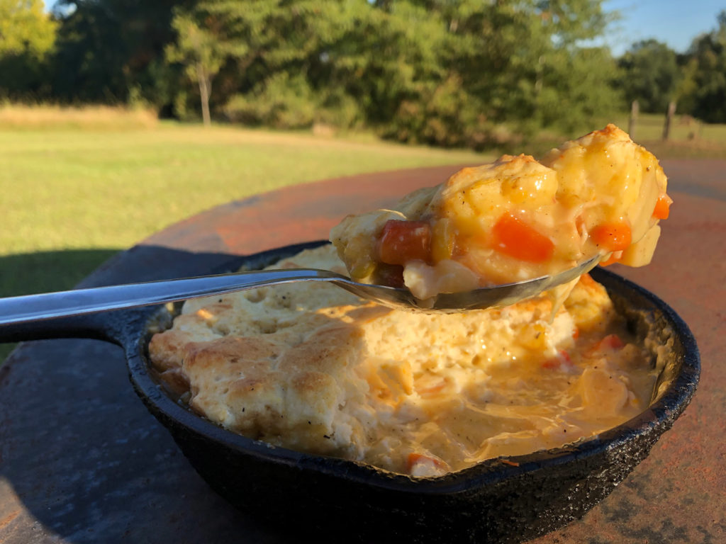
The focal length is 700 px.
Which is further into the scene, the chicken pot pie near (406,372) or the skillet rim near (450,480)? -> chicken pot pie
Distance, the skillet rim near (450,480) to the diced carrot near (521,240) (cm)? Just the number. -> 7.0
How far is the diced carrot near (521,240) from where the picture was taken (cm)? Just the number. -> 19.3
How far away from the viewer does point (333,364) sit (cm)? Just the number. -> 20.1
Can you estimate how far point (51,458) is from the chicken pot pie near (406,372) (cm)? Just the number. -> 11.5
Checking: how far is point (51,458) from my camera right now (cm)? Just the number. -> 22.1
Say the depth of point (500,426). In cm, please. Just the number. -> 20.1
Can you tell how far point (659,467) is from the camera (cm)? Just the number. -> 20.7
